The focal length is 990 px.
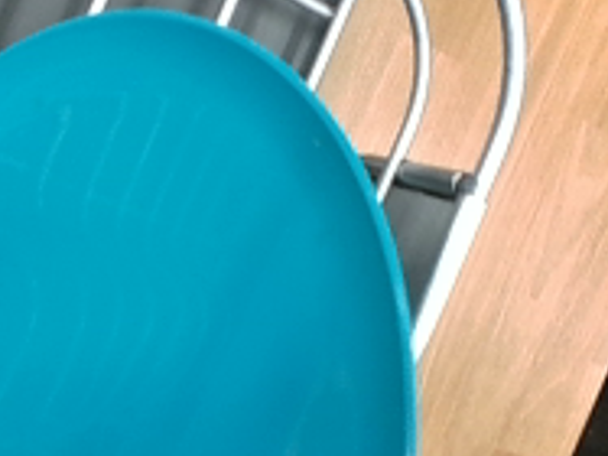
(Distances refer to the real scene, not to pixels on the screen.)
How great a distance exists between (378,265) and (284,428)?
3.3 centimetres

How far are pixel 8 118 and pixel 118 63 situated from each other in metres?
0.035

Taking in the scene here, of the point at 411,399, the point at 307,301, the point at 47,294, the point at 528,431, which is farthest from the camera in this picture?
the point at 528,431

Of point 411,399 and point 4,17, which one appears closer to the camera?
point 411,399

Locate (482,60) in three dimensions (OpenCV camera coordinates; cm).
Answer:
(6.4, -6.0, 35.7)

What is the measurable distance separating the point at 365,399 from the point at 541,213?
0.773 ft

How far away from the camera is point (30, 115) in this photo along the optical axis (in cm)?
21.7

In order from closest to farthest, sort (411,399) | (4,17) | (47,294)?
(411,399)
(47,294)
(4,17)

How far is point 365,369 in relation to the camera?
0.161 metres

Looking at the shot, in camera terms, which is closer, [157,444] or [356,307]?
[356,307]

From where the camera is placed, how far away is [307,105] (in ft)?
0.562

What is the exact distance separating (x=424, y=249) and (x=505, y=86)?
4.2 cm

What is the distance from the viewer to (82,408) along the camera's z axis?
0.199 meters

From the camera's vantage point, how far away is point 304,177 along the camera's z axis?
0.176m

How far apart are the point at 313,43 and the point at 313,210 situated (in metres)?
0.131

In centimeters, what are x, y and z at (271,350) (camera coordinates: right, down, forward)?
(-0.6, 2.2, 17.6)

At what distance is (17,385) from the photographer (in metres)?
0.210

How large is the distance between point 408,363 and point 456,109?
0.708 ft

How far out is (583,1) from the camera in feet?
1.213

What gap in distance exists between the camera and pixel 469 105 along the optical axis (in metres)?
0.358

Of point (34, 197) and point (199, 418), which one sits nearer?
point (199, 418)

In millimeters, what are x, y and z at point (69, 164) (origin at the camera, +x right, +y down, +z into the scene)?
(-50, -14, 211)

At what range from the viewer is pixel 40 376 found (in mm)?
207
